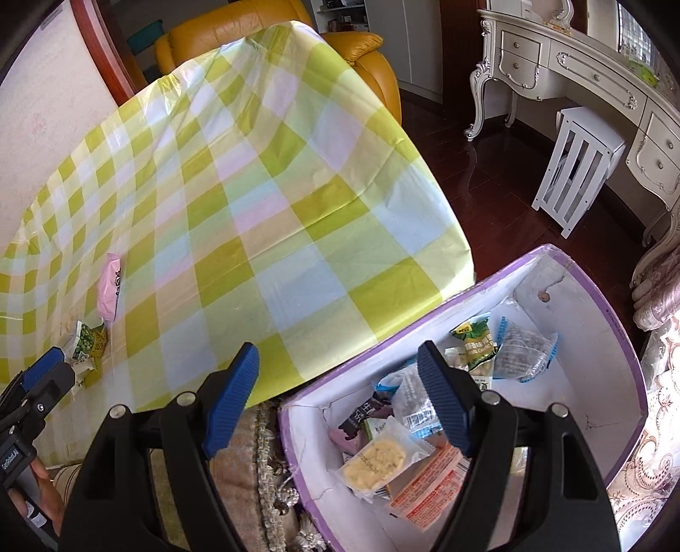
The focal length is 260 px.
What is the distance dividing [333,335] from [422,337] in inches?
3.91

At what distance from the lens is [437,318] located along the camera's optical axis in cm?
20.6

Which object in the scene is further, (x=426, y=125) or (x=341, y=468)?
(x=426, y=125)

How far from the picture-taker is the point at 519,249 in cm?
83.6

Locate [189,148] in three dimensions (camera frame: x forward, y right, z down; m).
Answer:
(0.346, -0.250, -0.220)

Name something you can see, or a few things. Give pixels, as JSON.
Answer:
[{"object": "box", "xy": [597, 339]}]

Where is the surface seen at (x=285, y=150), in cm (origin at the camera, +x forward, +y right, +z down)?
(27.1, -6.2, -15.0)

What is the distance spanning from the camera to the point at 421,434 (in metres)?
0.207

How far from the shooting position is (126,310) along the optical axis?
0.226 meters

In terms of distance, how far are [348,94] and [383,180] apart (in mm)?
90

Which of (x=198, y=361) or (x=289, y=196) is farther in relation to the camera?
(x=289, y=196)

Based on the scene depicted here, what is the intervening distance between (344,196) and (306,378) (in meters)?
0.160

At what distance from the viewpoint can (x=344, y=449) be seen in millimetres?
238

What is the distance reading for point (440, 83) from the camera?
1.294 metres

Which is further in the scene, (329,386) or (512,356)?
(512,356)

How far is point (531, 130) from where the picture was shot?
1.104 meters

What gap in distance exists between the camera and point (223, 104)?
34.4cm

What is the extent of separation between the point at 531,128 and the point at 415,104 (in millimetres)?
837
